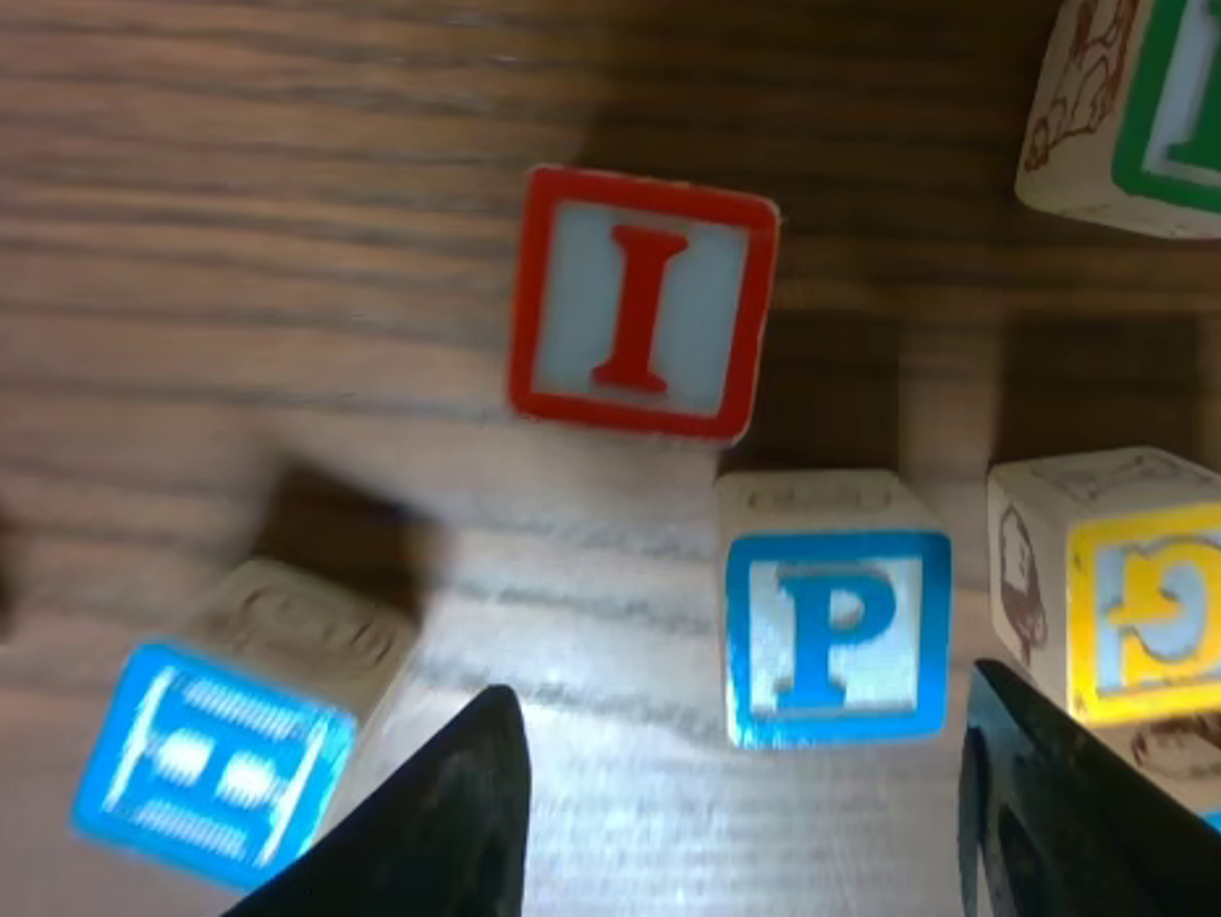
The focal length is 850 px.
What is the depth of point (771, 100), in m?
0.13
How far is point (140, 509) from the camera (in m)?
0.13
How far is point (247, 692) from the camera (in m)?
0.11
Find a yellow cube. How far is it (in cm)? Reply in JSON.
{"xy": [1135, 541], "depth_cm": 11.1}
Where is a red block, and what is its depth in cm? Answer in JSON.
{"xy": [645, 250], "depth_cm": 10.0}
